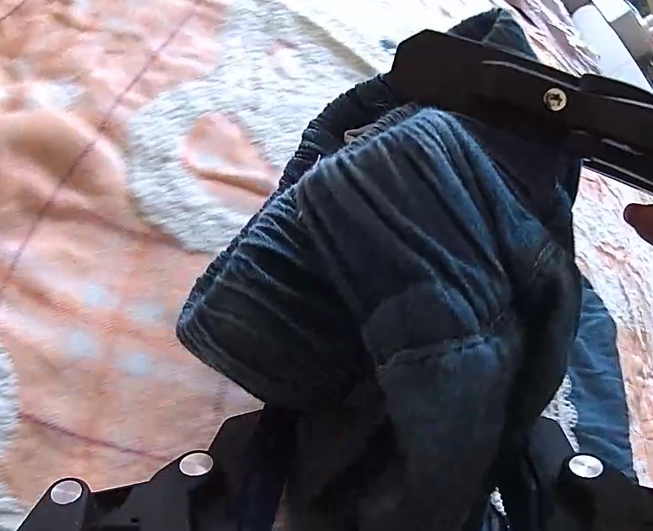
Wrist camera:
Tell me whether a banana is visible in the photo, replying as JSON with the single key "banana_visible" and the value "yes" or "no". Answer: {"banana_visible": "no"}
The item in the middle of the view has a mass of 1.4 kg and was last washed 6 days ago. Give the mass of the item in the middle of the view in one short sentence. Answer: Its mass is 1.4 kg.
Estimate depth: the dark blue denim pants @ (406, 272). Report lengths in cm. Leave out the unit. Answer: 9
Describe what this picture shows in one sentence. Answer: A dark blue garment with a gathered elastic waistband is bunched up between black gripper parts above a peach and white patterned cloth.
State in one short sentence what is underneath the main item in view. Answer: A peach and white patterned cloth is under the main item.
